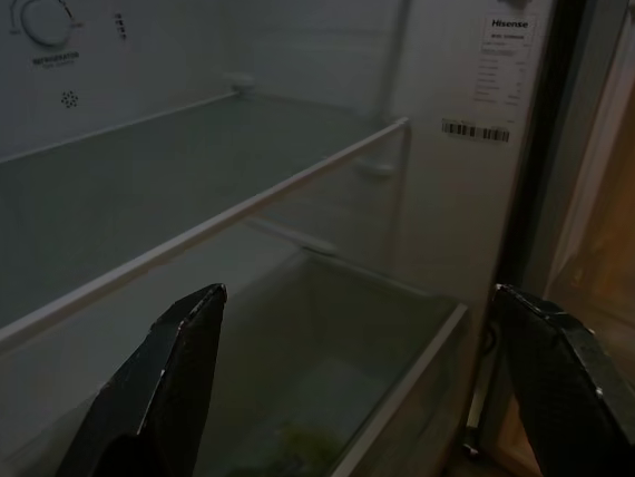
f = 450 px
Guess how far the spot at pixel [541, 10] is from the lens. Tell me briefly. 38.8 centimeters from the camera.
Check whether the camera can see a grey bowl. No
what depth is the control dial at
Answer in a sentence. It's 42.8 centimeters away.
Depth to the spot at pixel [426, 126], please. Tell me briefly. Roughly 48.5 centimeters from the viewpoint.
